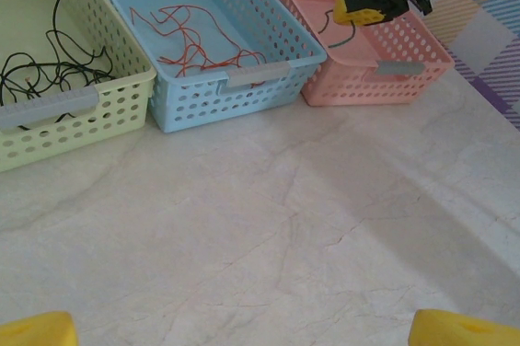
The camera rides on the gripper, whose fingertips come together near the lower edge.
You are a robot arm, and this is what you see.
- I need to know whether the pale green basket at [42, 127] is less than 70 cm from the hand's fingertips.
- yes
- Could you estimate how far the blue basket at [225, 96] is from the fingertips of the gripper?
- It's 33 cm.
